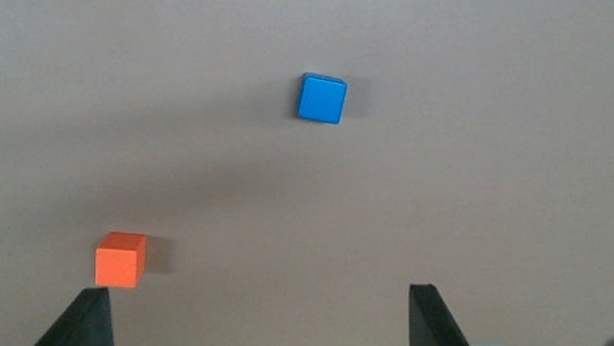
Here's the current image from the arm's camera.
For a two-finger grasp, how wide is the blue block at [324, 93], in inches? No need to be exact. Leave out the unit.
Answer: 2
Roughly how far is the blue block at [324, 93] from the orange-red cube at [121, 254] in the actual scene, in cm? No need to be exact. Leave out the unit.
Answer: 32
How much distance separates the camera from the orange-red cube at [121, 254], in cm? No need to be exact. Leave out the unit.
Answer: 62
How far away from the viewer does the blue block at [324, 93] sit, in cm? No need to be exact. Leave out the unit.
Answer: 59
